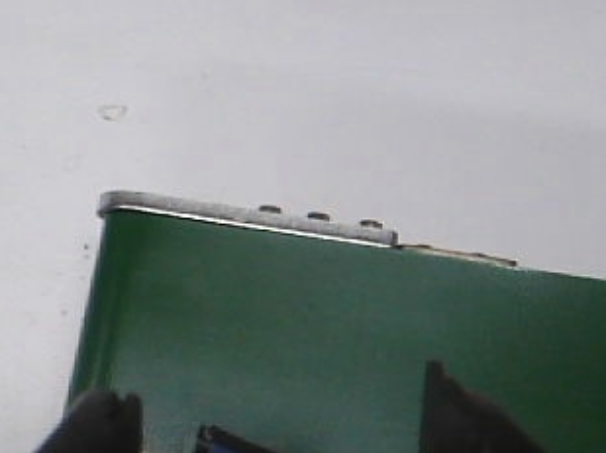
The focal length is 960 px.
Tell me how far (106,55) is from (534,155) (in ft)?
0.505

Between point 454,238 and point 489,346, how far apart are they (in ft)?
0.270

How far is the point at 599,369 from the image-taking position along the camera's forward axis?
0.828ft

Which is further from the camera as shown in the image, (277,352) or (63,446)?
(277,352)

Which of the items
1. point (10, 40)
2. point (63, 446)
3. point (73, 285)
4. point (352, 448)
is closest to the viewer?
point (63, 446)

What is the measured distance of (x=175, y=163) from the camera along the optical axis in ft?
1.083

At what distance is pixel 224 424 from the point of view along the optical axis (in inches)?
9.50

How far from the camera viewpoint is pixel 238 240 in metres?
0.254

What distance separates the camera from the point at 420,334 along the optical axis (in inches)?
9.90

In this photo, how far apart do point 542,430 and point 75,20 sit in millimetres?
212

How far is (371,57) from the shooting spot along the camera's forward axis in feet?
1.140

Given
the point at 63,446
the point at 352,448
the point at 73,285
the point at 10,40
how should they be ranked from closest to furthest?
the point at 63,446 < the point at 352,448 < the point at 73,285 < the point at 10,40

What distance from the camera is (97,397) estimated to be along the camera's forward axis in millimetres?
109

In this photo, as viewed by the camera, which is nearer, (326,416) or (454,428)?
(454,428)

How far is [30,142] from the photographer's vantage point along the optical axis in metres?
0.329

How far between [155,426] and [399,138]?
146 mm

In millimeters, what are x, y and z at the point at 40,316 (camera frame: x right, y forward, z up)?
(-86, 312, -29)

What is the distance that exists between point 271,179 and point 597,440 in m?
0.139

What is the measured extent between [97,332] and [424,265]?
0.286 ft

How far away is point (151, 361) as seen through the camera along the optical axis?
24.4 cm

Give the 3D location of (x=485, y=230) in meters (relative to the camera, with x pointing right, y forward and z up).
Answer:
(0.062, 0.331, -0.001)

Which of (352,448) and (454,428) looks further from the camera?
(352,448)

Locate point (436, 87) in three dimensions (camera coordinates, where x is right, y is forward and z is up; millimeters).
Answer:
(47, 346, 49)
